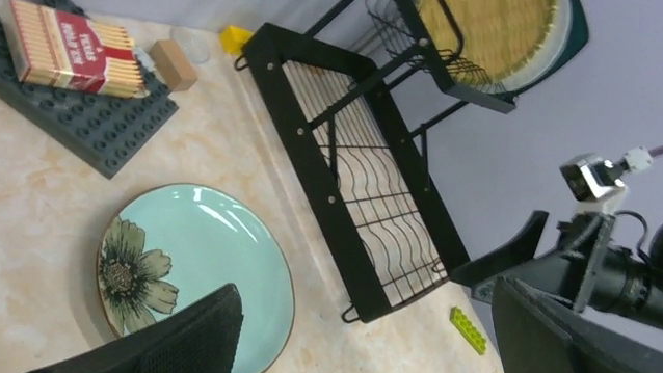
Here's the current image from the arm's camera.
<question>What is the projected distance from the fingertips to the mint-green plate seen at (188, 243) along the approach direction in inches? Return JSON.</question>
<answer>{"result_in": 7.4}</answer>
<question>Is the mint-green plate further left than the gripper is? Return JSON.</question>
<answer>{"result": true}</answer>
